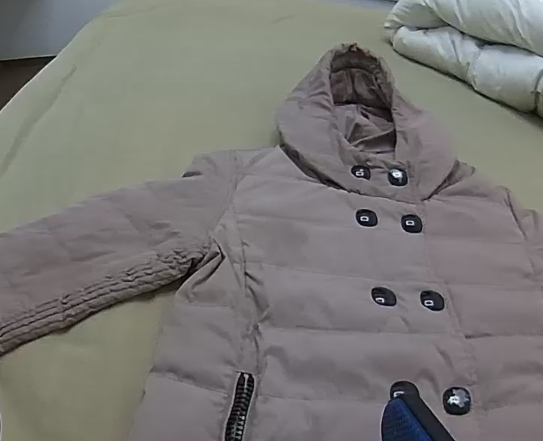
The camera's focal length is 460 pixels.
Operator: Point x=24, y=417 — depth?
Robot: Roughly 331 millimetres
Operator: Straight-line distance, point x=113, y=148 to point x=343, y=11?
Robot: Roughly 1110 millimetres
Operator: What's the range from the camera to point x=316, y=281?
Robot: Roughly 470 millimetres
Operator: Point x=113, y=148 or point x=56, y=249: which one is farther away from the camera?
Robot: Point x=113, y=148
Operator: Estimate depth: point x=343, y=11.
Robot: Roughly 1458 millimetres
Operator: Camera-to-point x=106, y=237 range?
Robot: Roughly 487 millimetres
